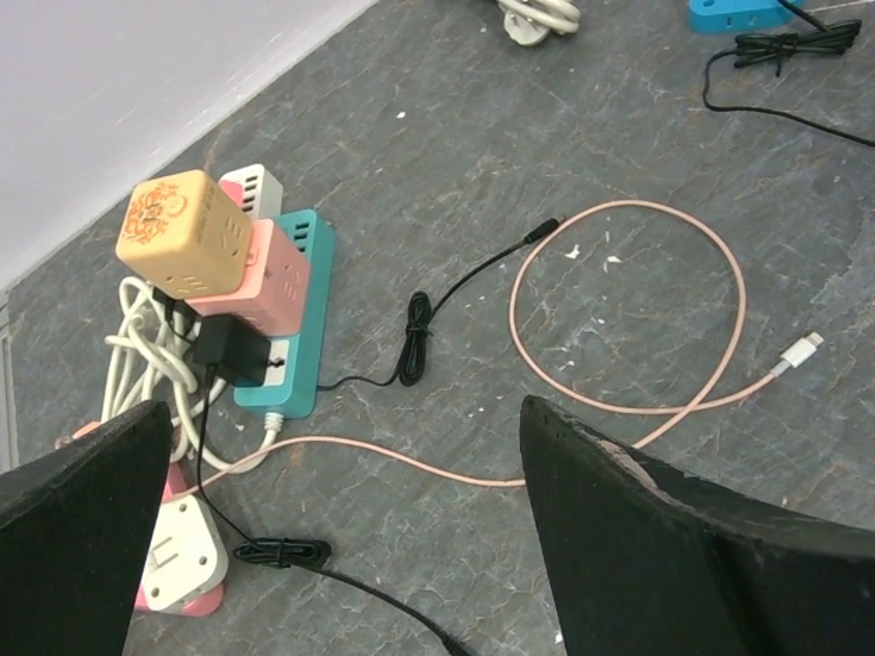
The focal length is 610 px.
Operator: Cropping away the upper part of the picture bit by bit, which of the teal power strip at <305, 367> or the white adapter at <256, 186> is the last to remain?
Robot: the teal power strip
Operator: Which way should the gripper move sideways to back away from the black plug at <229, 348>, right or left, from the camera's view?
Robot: right
